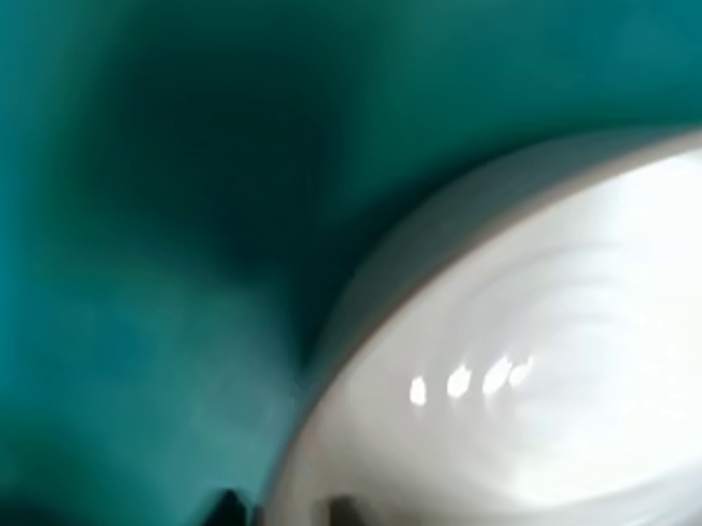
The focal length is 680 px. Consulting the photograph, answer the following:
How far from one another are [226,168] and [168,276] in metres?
0.023

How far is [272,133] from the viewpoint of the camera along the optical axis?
4.38 inches

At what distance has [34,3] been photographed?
0.328 ft

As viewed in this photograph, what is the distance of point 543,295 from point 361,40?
5.5 centimetres

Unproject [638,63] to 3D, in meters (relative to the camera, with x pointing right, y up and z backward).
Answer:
(0.046, 0.032, -0.113)

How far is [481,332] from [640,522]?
2.38 inches

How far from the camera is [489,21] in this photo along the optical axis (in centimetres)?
10.8

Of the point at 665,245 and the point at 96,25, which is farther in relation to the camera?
the point at 665,245

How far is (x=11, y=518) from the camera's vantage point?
0.444 ft

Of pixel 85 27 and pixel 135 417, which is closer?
pixel 85 27

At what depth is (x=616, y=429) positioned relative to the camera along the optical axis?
0.451 feet

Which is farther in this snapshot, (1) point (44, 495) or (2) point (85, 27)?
(1) point (44, 495)

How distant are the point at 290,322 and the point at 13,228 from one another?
5.2 centimetres

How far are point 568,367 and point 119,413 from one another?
8.7 centimetres

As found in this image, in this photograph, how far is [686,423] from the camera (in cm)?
13.9

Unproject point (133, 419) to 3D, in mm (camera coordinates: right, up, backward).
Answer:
(-43, -31, -129)

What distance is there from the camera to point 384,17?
106 mm

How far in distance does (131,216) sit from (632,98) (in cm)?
8.6

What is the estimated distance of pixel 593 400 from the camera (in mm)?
134

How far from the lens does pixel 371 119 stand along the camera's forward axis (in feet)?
0.367

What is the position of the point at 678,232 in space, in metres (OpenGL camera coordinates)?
(0.057, 0.005, -0.122)
